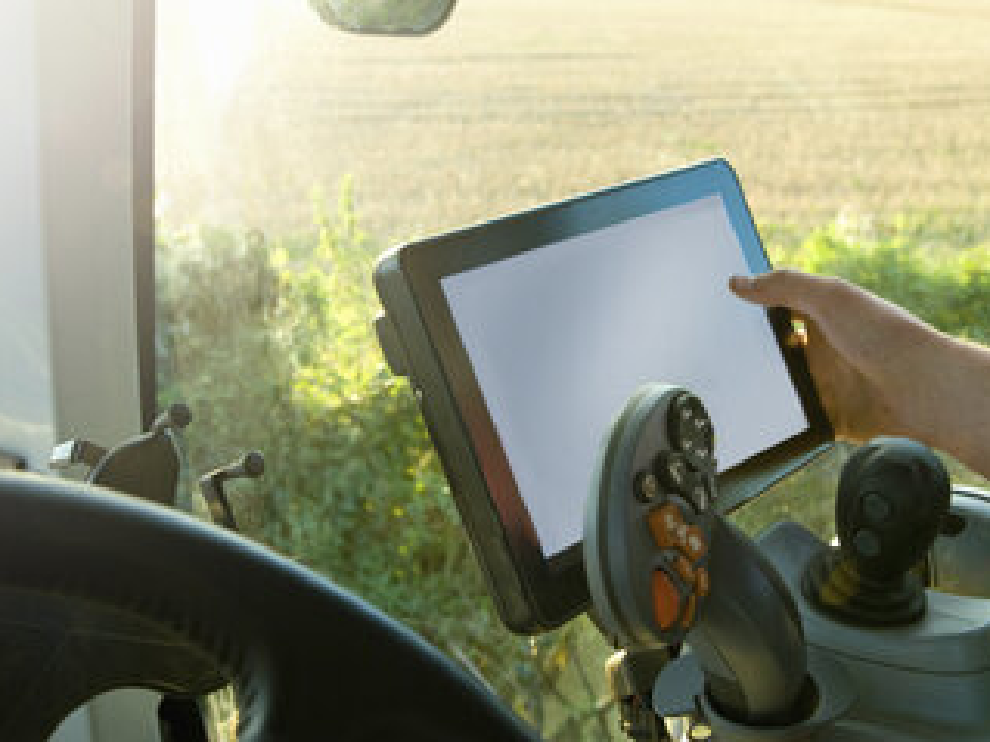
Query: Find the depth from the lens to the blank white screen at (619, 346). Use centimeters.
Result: approx. 132.7 cm
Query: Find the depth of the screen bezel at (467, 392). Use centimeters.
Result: approx. 124.6 cm
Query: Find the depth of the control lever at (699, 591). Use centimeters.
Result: approx. 113.0 cm
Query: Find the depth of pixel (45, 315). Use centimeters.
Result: approx. 148.7 cm
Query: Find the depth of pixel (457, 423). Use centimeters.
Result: approx. 124.0 cm
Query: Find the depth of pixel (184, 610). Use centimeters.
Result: approx. 92.3 cm
